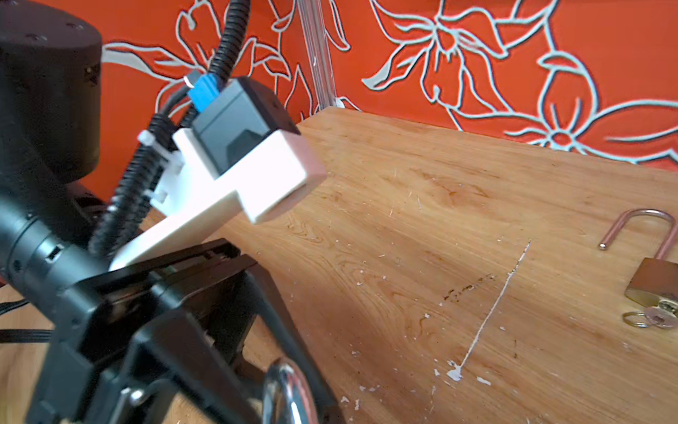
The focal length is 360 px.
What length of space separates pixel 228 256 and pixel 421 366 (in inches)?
7.70

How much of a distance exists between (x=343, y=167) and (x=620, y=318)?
40.1 centimetres

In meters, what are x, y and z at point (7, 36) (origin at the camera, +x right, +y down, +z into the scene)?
(-0.120, -0.059, 0.122)

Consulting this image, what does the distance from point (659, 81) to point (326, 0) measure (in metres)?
0.572

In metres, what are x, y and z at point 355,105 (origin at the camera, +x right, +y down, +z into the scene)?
(0.032, -0.229, 0.843)

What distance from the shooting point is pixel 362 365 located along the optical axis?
1.045ft

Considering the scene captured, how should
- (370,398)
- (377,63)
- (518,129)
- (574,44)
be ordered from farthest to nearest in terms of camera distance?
(377,63) > (518,129) > (574,44) > (370,398)

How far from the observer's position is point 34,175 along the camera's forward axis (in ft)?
0.450

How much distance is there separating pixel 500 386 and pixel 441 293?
0.097 m

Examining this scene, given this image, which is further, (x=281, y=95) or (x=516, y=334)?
(x=281, y=95)

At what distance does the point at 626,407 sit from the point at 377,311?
190 mm

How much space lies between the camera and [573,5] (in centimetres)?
47.1

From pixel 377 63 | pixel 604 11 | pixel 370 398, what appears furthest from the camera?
pixel 377 63

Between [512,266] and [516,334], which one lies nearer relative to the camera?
[516,334]

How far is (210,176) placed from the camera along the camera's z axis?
13.5 cm

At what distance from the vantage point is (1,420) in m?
0.331

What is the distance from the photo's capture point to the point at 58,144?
0.480ft

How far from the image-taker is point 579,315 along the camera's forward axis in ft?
1.060

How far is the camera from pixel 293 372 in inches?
3.50

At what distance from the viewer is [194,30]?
653 mm

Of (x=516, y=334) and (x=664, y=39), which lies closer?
(x=516, y=334)

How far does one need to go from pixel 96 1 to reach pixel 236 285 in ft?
1.942

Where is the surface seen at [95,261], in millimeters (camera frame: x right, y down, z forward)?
(-108, 20, 151)
